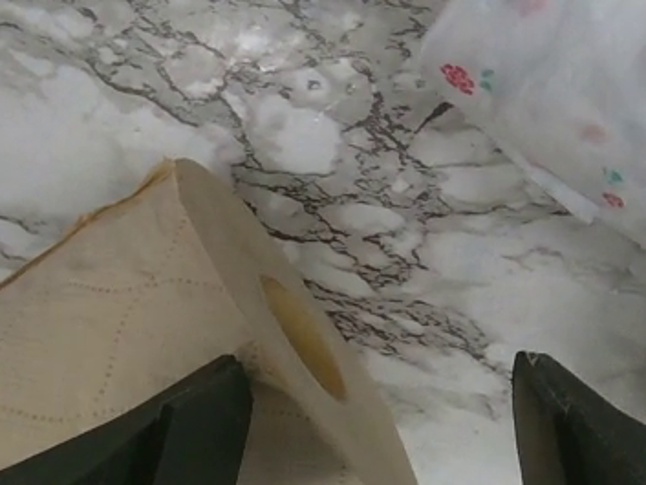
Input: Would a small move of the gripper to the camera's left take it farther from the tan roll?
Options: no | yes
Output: no
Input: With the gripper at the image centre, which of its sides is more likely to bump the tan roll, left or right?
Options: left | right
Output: left
